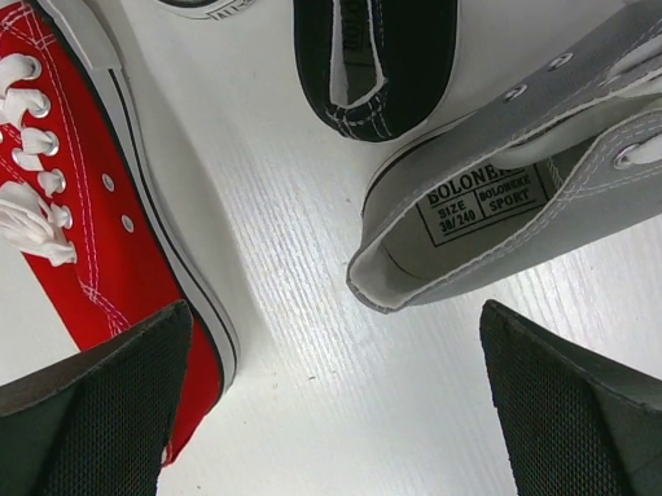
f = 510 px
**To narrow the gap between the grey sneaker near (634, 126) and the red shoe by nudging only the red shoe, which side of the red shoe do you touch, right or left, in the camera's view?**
left

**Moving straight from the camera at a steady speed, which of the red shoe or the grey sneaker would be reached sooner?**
the grey sneaker

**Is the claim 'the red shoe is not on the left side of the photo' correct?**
no

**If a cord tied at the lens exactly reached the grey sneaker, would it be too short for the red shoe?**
yes

